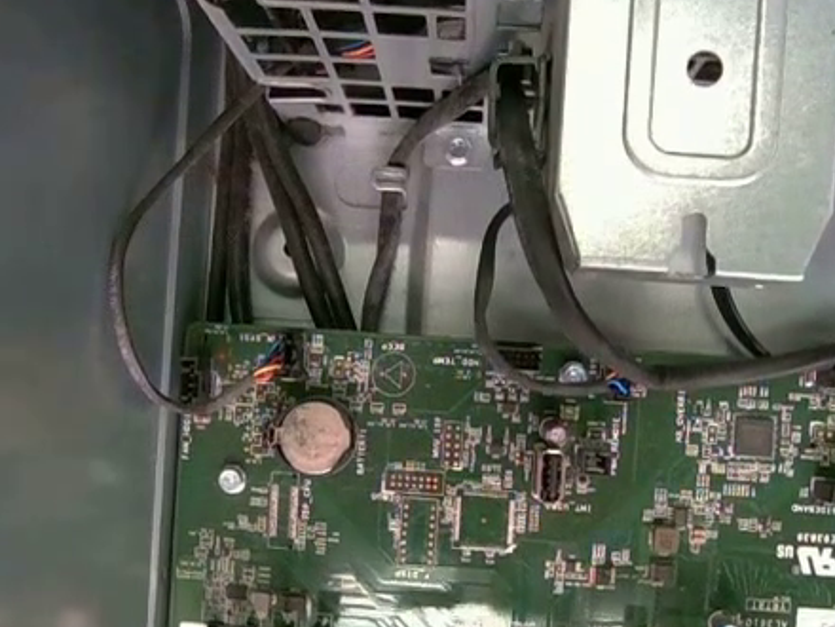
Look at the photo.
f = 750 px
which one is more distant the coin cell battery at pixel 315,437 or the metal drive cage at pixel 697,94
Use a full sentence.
Of the coin cell battery at pixel 315,437 and the metal drive cage at pixel 697,94, the one sitting further away is the coin cell battery.
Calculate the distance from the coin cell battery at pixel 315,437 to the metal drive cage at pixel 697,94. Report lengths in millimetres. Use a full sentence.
The distance from the coin cell battery at pixel 315,437 to the metal drive cage at pixel 697,94 is 129mm.
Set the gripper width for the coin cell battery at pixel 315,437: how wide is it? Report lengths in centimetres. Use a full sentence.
The physical width of the coin cell battery at pixel 315,437 comes out to 2.2cm.
